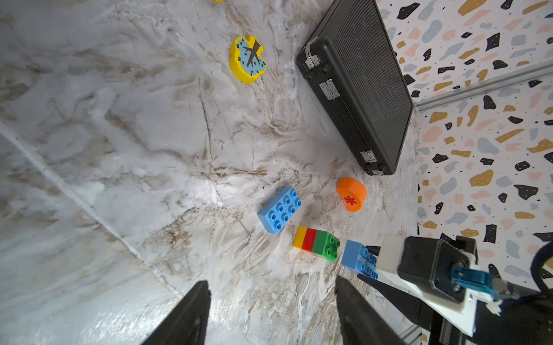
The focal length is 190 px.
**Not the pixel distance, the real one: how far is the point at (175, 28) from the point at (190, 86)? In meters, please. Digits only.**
0.059

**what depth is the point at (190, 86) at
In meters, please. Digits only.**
0.220

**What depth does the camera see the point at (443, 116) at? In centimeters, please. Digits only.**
72.1

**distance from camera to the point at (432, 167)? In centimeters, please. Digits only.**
72.4

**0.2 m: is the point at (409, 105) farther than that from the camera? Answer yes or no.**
Yes.

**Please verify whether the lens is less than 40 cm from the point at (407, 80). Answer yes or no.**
No.

